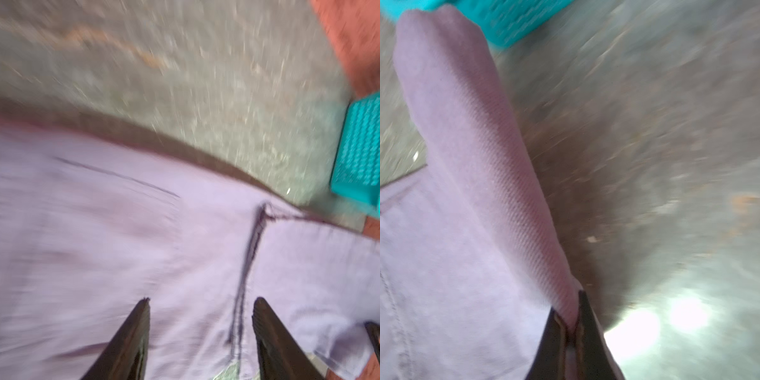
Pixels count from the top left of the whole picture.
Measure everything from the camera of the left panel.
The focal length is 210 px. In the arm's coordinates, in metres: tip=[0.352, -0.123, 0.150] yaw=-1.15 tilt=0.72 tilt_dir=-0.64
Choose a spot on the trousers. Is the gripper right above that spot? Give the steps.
Trousers: at (65, 246)
Spot straight below the gripper: (115, 234)
Error right in the image ≈ -0.039 m
Error up in the image ≈ -0.001 m
Image right, in the arm's axes = (cos(yaw), sin(yaw)) = (cos(-1.15), sin(-1.15)) = (0.408, -0.913)
Image up, in the arm's axes = (-sin(yaw), cos(yaw)) = (0.913, 0.408)
Move = error right × image right + error up × image up = -0.039 × (0.408, -0.913) + (-0.001) × (0.913, 0.408) = (-0.017, 0.035) m
Target = tip + move = (0.352, -0.123) + (-0.017, 0.035) = (0.335, -0.088) m
Length of the move = √((-0.017)² + 0.035²) = 0.039 m
Lined up (within 0.02 m)? 0.039 ≥ 0.02, so no
